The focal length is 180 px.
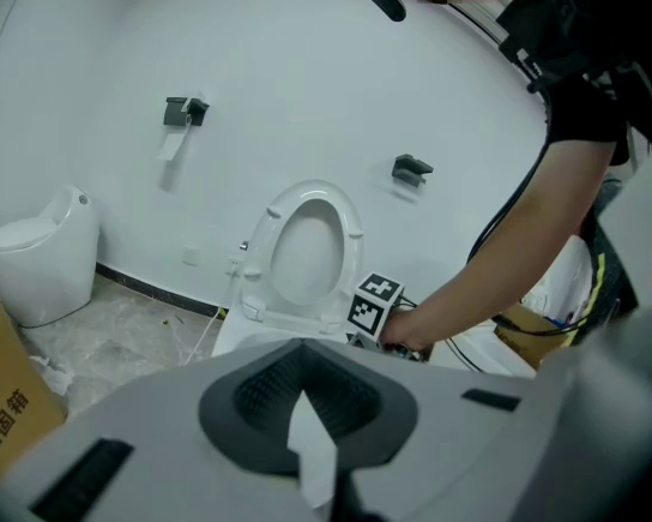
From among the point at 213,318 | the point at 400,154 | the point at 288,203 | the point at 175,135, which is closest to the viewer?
the point at 288,203

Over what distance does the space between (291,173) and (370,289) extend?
69.5 centimetres

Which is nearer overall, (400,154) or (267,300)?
(267,300)

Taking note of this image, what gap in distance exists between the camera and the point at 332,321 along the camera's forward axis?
55.6 centimetres

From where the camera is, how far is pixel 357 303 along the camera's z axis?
0.916 feet

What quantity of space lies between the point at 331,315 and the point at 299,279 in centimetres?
15.4

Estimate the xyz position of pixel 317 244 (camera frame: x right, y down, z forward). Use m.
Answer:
(-0.028, -0.054, 0.577)

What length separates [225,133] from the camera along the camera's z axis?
0.646m

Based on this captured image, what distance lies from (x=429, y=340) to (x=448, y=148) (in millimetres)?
1129

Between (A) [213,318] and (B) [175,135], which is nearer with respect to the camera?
(B) [175,135]

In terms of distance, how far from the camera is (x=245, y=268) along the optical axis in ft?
1.576

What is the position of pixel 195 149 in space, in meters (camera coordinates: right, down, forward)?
(-0.610, -0.533, 0.639)

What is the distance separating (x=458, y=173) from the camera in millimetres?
906

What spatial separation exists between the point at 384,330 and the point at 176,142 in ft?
3.430

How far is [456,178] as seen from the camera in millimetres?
912

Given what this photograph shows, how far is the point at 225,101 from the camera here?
59.0cm

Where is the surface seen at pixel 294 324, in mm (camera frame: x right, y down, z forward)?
(-92, 191, 521)

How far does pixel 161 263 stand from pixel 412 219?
142.5 cm

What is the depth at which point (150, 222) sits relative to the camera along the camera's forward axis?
2.287 ft

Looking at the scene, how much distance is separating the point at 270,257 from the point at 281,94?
30.58 inches

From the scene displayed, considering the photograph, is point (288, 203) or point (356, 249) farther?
point (356, 249)

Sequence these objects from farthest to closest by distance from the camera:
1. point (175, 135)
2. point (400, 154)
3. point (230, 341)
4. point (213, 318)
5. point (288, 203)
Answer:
point (213, 318) → point (400, 154) → point (175, 135) → point (288, 203) → point (230, 341)

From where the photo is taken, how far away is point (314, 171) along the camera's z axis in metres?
0.777
